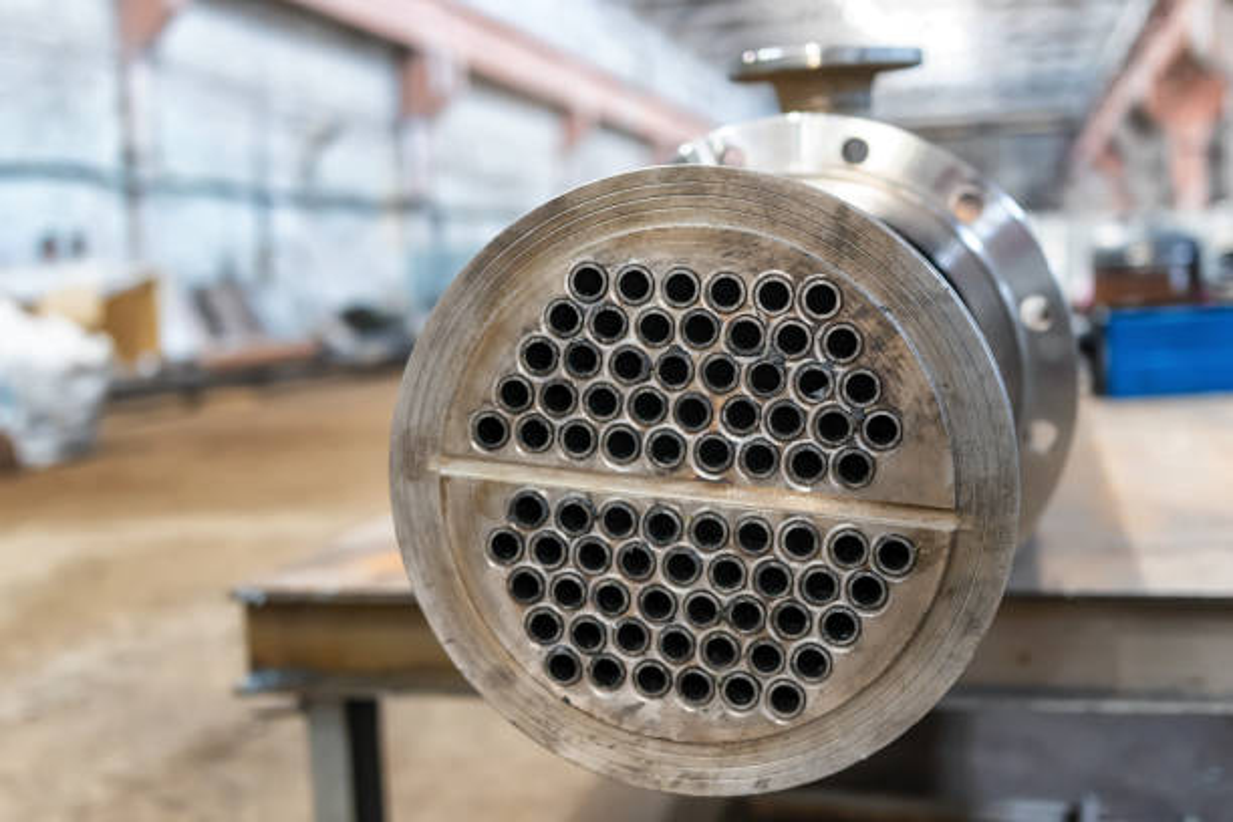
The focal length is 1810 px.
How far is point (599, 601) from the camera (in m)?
1.06
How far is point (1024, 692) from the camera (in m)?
1.36
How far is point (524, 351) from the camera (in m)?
1.05
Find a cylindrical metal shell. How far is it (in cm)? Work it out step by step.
Location: (706, 480)
Edge pixels: (470, 268), (941, 692)
Size in the image = √((941 - 470)² + (692 - 268)²) = 634 px
Real size ≈ 36.0 cm
Depth = focal length · real size / size in the image = 1810 · 36.0 / 634 = 102.8 cm
